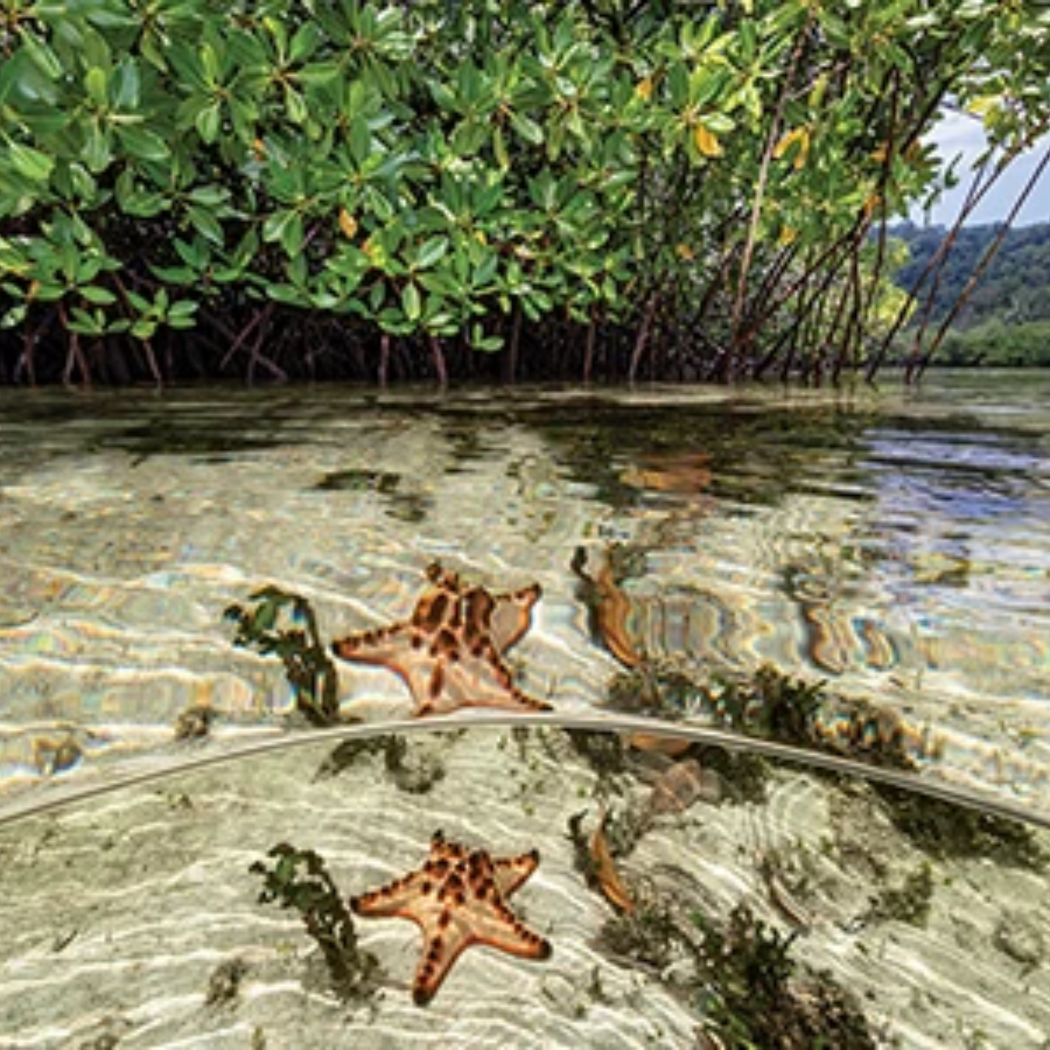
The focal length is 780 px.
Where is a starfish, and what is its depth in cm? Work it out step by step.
Pixel: (453, 645)
Opposite edges: (334, 649), (523, 635)
Span in pixels = √((523 - 334)² + (649 - 635)²) = 190 px
Actual span ≈ 17.0 cm
Depth = focal length × actual span / span in pixels = 780 × 17.0 / 190 = 69.8 cm
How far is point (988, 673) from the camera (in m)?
0.634
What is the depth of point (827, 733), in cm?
63.1
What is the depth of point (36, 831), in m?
0.571
